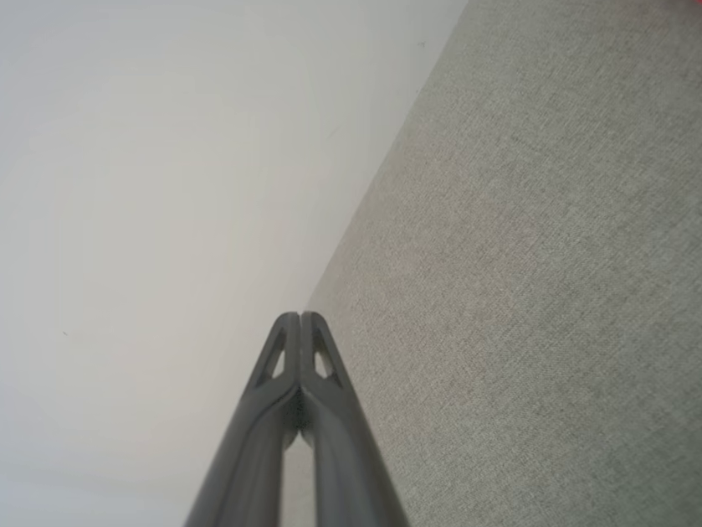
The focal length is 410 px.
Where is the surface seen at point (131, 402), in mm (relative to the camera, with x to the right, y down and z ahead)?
(-414, 265, 747)

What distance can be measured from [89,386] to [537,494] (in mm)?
773

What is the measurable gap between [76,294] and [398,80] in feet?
1.94

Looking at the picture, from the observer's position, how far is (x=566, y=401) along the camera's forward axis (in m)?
0.17

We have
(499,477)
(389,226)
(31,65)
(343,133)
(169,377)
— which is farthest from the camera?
(169,377)

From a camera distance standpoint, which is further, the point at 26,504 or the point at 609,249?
the point at 26,504

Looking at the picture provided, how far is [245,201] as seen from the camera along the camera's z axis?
619 mm

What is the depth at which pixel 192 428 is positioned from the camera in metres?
0.82

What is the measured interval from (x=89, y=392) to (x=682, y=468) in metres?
0.83

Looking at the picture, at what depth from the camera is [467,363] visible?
8.61 inches

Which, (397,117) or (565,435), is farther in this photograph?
(397,117)

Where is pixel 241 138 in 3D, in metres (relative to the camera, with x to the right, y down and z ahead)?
(-0.153, -0.175, 0.564)

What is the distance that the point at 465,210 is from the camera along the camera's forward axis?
0.25m

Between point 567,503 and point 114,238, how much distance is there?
63.5 cm

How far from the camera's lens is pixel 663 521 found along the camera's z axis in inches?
5.33

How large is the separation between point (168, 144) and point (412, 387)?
18.71 inches

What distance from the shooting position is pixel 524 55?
25.0cm

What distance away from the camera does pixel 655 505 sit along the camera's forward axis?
0.14 m

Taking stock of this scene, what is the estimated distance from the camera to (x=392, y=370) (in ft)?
0.90

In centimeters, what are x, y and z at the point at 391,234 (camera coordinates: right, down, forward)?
(3.1, -2.3, 33.1)

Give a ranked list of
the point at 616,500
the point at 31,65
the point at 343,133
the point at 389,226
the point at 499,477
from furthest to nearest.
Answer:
the point at 343,133, the point at 31,65, the point at 389,226, the point at 499,477, the point at 616,500

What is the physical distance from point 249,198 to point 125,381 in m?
0.42

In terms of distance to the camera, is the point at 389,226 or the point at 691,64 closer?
the point at 691,64
